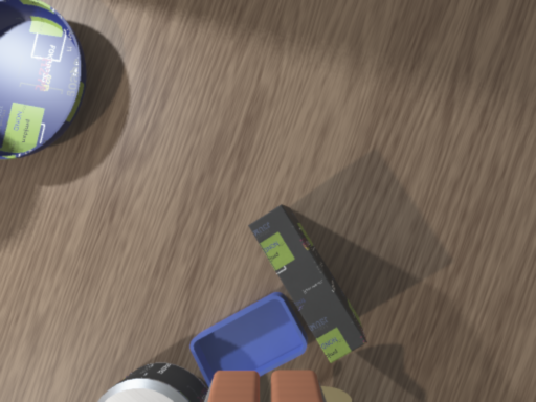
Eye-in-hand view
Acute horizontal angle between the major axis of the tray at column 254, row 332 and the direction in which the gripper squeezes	29 degrees
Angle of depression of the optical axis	80 degrees
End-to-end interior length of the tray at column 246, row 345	70 millimetres
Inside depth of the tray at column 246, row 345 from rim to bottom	10 millimetres
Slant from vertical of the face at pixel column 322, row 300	90 degrees
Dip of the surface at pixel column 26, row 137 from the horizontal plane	0 degrees
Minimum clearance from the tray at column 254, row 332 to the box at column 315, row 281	13 millimetres
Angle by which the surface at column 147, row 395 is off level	1 degree
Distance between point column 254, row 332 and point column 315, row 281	80 millimetres
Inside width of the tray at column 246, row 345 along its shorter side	38 millimetres
